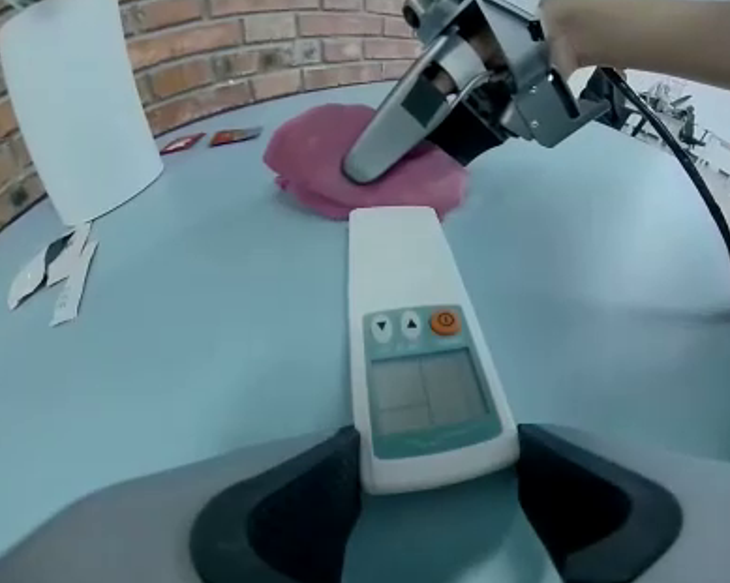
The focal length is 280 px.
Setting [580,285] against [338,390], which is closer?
[338,390]

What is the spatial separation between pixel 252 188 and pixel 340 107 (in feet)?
0.37

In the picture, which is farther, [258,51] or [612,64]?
[258,51]

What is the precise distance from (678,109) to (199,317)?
2.09 m

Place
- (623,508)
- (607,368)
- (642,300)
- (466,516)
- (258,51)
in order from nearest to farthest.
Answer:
(623,508) → (466,516) → (607,368) → (642,300) → (258,51)

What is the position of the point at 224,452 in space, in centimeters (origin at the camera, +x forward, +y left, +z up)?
(10.5, 5.9, -6.4)

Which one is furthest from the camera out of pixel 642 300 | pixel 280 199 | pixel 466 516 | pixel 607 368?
pixel 280 199

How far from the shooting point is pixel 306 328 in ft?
0.47

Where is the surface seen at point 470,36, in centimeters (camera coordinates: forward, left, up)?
(11.5, -4.9, 14.0)

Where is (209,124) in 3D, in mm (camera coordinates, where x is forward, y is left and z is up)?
(437, 279, 278)

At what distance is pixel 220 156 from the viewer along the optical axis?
31.8 cm

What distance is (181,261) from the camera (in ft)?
0.62

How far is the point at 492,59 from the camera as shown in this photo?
11.9cm

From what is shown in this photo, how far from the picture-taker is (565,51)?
0.12m

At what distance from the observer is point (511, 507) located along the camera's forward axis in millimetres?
78

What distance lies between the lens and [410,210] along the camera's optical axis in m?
0.18

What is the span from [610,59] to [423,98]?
0.431ft

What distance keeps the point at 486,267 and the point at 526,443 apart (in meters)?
0.11

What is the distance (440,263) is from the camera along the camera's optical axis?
0.15 m

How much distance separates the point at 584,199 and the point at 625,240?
64 mm

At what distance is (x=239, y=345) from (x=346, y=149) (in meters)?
0.13

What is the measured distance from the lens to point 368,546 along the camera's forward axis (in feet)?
0.26
